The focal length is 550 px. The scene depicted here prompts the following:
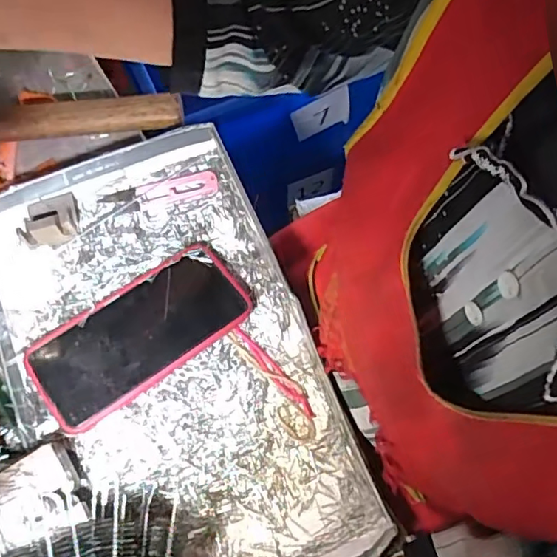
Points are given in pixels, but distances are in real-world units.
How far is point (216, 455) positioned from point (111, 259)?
17.7 centimetres

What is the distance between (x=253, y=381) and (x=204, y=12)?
0.25 m

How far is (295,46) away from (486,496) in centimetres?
29.6

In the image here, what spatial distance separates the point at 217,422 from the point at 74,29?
0.27 meters

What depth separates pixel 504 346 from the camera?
265mm

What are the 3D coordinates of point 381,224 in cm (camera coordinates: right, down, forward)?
(6.0, -3.1, 31.9)

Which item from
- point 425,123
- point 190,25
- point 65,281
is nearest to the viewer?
point 425,123

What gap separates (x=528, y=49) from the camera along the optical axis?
0.23m

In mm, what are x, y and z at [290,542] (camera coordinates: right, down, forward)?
(8, 183, 379)

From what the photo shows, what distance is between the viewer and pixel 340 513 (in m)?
0.39

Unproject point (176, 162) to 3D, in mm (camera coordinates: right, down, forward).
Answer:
(-90, -102, 483)

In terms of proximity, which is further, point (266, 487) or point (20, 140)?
point (20, 140)

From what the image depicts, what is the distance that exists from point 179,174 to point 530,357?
0.33 metres

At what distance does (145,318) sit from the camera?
414 mm

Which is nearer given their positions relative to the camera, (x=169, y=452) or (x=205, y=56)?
(x=205, y=56)

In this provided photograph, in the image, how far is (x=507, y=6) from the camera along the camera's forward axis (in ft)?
0.75

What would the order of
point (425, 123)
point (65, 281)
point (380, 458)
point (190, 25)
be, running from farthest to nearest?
point (65, 281), point (380, 458), point (190, 25), point (425, 123)

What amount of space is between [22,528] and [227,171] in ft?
1.01

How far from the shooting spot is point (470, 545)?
0.32 meters

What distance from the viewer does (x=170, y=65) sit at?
1.143 feet

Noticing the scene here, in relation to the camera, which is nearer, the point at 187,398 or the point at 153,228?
the point at 187,398

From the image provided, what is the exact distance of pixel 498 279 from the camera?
0.26m

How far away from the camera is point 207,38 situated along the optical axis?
1.085 feet
